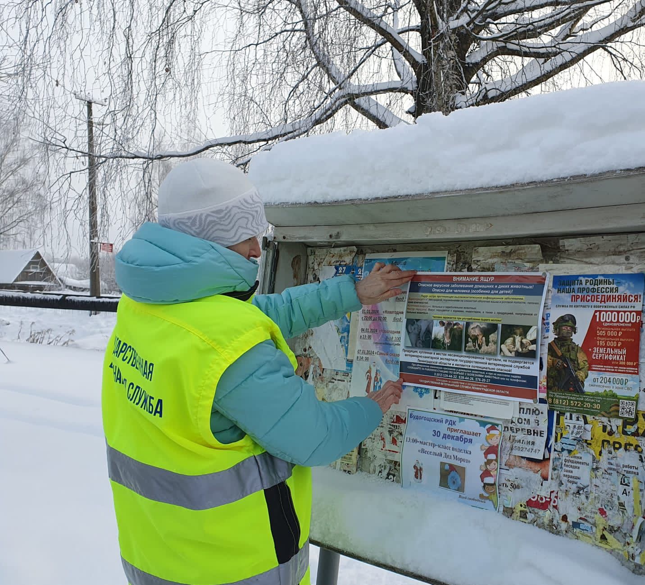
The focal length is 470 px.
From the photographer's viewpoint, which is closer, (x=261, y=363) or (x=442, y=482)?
(x=261, y=363)

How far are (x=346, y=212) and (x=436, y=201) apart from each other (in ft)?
0.88

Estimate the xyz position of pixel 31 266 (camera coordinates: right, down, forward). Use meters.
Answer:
(-13.44, -1.20, 21.70)

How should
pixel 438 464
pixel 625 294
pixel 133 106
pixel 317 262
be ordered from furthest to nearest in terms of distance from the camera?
pixel 133 106, pixel 317 262, pixel 438 464, pixel 625 294

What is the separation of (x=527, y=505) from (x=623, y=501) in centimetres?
20

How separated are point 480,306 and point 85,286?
66.6 feet

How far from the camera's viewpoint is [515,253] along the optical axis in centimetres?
121

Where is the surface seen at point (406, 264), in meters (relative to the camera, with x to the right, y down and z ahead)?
(0.25, -0.08, 1.38)

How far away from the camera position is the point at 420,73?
9.96 feet

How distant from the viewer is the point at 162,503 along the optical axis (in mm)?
947

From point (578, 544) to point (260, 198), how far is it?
109cm

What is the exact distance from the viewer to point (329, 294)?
1.33m

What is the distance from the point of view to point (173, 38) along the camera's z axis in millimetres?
3424

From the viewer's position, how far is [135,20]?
130 inches

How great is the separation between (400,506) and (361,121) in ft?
9.63

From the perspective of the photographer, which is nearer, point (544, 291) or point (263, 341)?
point (263, 341)

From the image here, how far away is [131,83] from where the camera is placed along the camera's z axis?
3424mm

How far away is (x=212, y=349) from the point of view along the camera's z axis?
860 millimetres

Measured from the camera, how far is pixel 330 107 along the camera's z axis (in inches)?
126

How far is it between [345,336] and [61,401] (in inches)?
184

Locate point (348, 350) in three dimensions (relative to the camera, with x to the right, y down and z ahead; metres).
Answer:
(0.08, 0.18, 1.50)

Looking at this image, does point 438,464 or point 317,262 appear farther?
point 317,262

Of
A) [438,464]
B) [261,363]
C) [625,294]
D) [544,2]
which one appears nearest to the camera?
[261,363]
